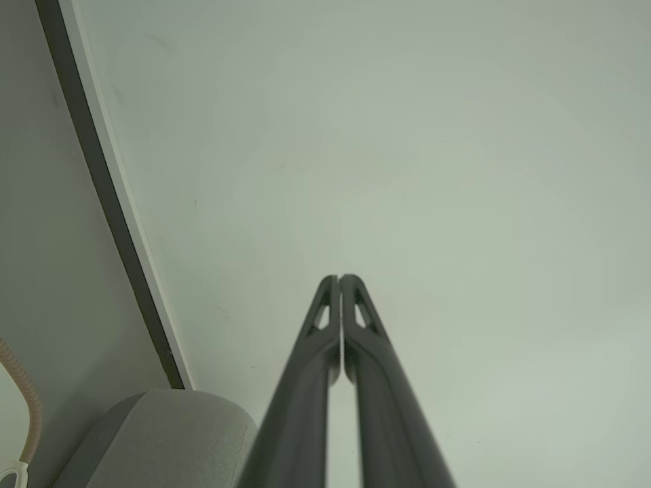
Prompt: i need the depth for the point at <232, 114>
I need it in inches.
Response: About 23.2 inches

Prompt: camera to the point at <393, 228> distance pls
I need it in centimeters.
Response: About 67.5 centimeters

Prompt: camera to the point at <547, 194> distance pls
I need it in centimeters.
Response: About 62.1 centimeters

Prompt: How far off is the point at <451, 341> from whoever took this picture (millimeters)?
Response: About 810 millimeters

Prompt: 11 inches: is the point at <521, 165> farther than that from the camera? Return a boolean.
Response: True

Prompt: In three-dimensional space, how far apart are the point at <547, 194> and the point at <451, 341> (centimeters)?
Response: About 40.5 centimeters

